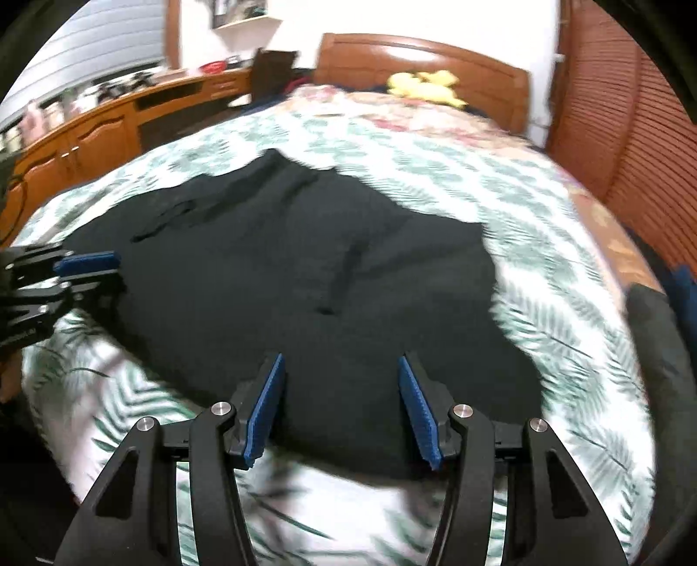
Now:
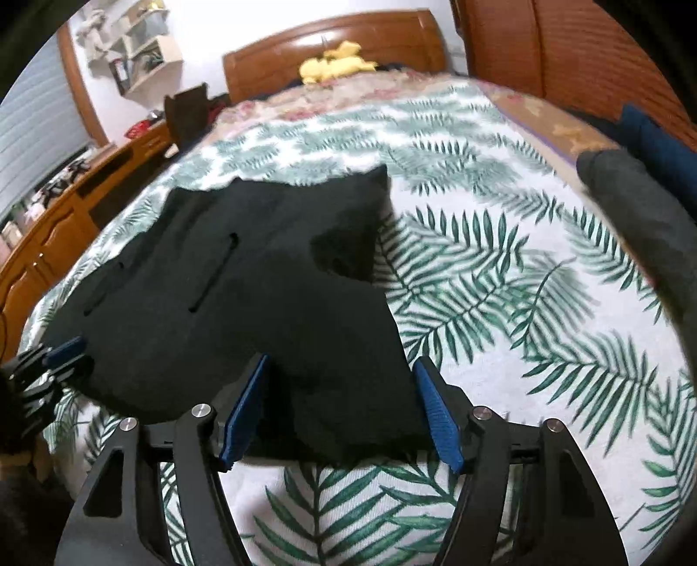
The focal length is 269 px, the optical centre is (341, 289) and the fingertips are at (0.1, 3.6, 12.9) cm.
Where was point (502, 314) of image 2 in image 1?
[556, 393]
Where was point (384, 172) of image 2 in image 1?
[480, 230]
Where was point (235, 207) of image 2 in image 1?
[346, 201]
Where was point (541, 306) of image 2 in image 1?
[579, 395]
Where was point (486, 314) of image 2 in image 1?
[546, 390]
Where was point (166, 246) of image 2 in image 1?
[262, 208]
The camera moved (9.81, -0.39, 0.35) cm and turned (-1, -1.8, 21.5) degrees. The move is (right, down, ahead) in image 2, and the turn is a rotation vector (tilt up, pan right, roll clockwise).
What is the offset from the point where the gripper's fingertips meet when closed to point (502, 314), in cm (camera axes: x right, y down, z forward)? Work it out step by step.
Same point in image 1: (556, 393)
Lens distortion: too large to triangulate
Depth ≈ 14.5 cm
Right of the camera ≈ 10.0 cm
Down from the camera ≈ 1.5 cm
From the fingertips = (right, down, depth) − fingertips = (10.0, 1.5, 14.5) − (0.1, 3.6, 12.9) = (9.9, -2.1, 1.6) cm
Between the fingers? no
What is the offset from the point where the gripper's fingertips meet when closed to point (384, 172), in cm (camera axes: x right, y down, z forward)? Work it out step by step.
Same point in image 1: (480, 230)
Lens distortion: too large to triangulate
Depth ≈ 30.1 cm
Right of the camera ≈ 5.3 cm
Down from the camera ≈ -14.2 cm
From the fingertips = (right, down, depth) − fingertips = (5.3, -14.2, 30.1) − (0.1, 3.6, 12.9) = (5.2, -17.8, 17.2) cm
Between the fingers? no
